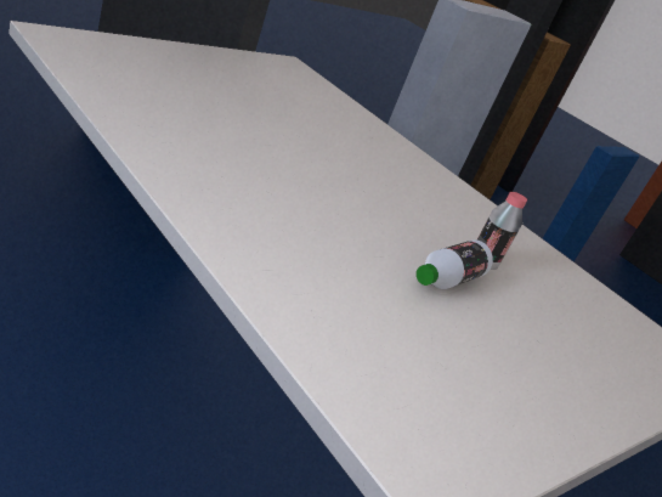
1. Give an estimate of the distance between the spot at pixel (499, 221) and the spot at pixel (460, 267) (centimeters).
15 centimetres
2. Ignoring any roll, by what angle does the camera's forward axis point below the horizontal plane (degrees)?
28 deg
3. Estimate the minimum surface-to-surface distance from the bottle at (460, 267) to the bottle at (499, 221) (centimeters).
5 centimetres
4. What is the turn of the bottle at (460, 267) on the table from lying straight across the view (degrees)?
46 deg
